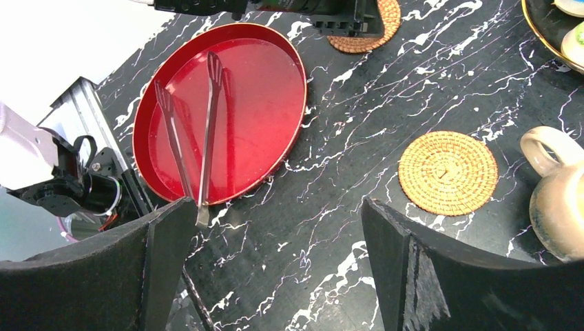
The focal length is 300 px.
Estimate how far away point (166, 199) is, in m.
0.424
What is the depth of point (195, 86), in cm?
50.6
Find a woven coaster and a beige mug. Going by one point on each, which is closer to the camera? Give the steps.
Woven coaster: at (447, 170), depth ~ 33.0 cm
Beige mug: at (556, 203), depth ~ 23.0 cm
Depths: 23.0 < 33.0
Answer: beige mug
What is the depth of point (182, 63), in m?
0.526
